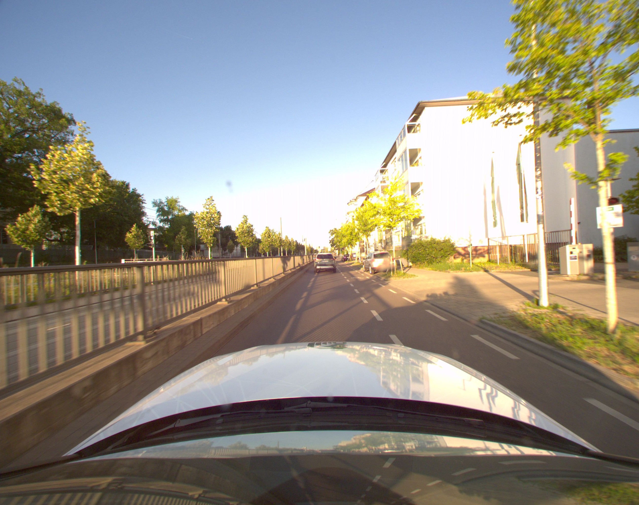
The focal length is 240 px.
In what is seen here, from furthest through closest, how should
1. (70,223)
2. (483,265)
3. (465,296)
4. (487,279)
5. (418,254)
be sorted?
(70,223)
(418,254)
(483,265)
(487,279)
(465,296)

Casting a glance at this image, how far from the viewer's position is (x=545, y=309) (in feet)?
17.9

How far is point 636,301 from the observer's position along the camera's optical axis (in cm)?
548

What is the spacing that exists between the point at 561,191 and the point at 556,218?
7.20ft

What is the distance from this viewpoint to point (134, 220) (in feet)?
153

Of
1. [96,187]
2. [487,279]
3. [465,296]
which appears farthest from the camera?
[487,279]

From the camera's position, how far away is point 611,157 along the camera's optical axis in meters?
3.26

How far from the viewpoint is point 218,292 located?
5.27 meters

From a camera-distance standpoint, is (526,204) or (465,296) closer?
(465,296)

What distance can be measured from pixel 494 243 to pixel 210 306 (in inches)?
878

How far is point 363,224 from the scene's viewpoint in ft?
77.2

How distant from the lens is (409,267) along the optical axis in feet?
64.0

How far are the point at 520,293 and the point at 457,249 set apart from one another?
422 inches

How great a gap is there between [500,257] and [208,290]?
18.8 m

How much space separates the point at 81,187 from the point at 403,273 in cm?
1533

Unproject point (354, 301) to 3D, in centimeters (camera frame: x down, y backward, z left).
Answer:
(160, -772, -97)

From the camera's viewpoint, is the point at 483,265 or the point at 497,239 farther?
the point at 497,239

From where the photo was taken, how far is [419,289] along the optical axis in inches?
381

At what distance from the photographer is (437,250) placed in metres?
17.6

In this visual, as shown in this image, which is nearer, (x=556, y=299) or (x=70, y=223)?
(x=556, y=299)

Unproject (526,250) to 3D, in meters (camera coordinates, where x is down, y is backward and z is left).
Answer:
(-0.03, -16.34, -13.85)

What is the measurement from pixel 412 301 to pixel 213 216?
1678 centimetres

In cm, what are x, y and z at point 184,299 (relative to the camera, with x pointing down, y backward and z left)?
(80, -398, 233)
